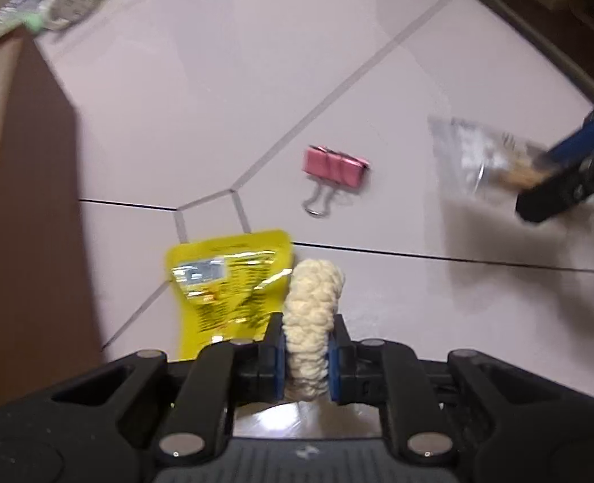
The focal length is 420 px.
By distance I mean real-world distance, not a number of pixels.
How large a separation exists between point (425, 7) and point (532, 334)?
36.3 centimetres

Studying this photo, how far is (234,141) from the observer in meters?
0.326

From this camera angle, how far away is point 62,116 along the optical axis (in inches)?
12.71

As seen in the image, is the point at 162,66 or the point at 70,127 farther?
the point at 162,66

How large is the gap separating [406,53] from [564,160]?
0.710 ft

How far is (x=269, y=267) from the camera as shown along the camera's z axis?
0.820ft

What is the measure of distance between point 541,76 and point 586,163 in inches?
10.01

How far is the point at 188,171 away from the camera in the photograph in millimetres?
316

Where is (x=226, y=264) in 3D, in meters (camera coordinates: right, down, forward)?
(-0.043, 0.014, 0.254)

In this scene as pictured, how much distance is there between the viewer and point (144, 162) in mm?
327

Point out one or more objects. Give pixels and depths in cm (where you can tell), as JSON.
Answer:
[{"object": "cream braided hair tie", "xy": [312, 313]}, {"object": "yellow snack packet", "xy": [229, 284], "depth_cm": 24.8}, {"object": "brown box", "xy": [36, 210], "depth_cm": 22.0}, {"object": "pink binder clip", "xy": [335, 168], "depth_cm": 28.2}]

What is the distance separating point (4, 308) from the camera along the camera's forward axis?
15.3 cm

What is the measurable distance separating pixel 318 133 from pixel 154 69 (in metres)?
0.200

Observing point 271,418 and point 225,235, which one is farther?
point 225,235

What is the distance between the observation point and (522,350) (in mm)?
223

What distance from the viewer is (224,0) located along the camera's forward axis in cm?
44.7

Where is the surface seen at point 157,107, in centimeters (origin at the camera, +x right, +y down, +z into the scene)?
(-12.8, -12.2, 36.0)

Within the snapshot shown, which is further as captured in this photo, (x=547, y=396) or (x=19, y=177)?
(x=19, y=177)
